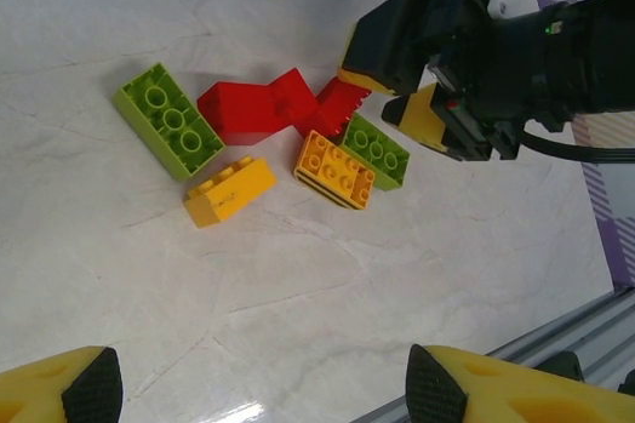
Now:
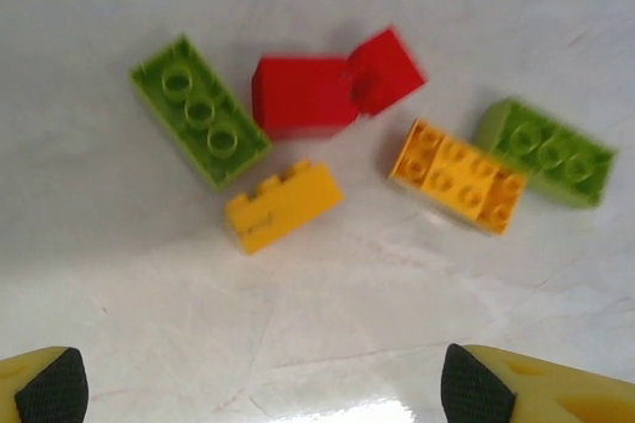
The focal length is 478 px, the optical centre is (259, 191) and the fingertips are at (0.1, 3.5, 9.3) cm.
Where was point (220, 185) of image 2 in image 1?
[191, 175]
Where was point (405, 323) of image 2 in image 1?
[310, 274]
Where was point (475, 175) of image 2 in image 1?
[348, 168]
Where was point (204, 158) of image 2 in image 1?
[180, 155]
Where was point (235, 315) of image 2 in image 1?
[198, 275]
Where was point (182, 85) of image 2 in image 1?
[159, 100]
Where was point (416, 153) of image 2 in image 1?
[313, 153]
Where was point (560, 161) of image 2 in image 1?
[380, 156]
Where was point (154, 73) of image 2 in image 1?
[139, 90]
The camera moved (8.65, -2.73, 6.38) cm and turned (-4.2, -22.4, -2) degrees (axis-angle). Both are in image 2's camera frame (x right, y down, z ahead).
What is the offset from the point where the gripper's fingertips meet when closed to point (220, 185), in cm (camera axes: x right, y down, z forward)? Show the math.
Match in image 1: (191, 175)
Lens distortion: small
With the camera's turn undone = (191, 175) rotated by (4.2, 22.4, 2) degrees = (382, 140)
Shift in x = 382 - 220 = 162 px
Pixels from centre = 382 - 259 = 123 px
Depth = (focal length * move right - pixels from centre * move ahead) / shift = (478 * 8.65 - 123 * 6.38) / 162 = (4134.7 - 784.74) / 162 = 3349.96 / 162 = 20.7 cm
Right of the camera = (x - centre x) * depth / focal length = (220 - 259) * 20.7 / 478 = -1.7 cm
Down from the camera = (y - centre y) * depth / focal length = (185 - 191) * 20.7 / 478 = -0.3 cm
Offset = (right, down, depth) - fingertips = (-1.7, -0.3, 20.7) - (0.1, 3.5, 9.3) = (-1.8, -3.8, 11.4) cm
Between the fingers? no
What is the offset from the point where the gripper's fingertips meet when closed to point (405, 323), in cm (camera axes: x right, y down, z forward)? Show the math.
Match in image 1: (310, 274)
Lens distortion: small
With the camera's turn undone = (310, 274) rotated by (4.2, 22.4, 2) degrees = (514, 252)
Shift in x = 514 - 405 = 109 px
Pixels from centre = 514 - 259 = 255 px
Depth = (focal length * move right - pixels from centre * move ahead) / shift = (478 * 8.65 - 255 * 6.38) / 109 = (4134.7 - 1626.9) / 109 = 2507.8 / 109 = 23.0 cm
Right of the camera = (x - centre x) * depth / focal length = (405 - 259) * 23.0 / 478 = 7.0 cm
Down from the camera = (y - centre y) * depth / focal length = (323 - 191) * 23.0 / 478 = 6.4 cm
Offset = (right, down, depth) - fingertips = (7.0, 6.4, 23.0) - (0.1, 3.5, 9.3) = (6.9, 2.9, 13.7) cm
Between the fingers? no
